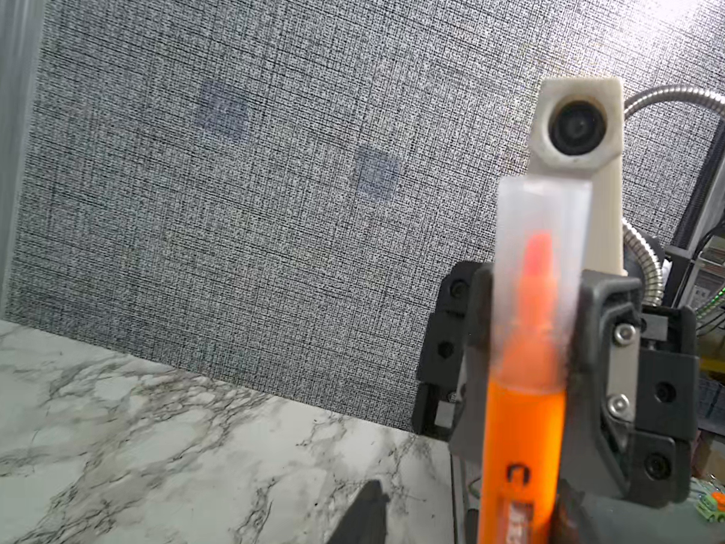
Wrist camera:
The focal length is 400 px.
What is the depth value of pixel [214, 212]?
69.0 cm
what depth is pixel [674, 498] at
10.8 cm
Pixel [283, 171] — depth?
66.4 cm
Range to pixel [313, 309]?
69.4 cm
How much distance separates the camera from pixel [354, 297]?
68.1 cm
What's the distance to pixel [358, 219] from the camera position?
65.7 cm
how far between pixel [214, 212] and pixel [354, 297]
24.4 cm
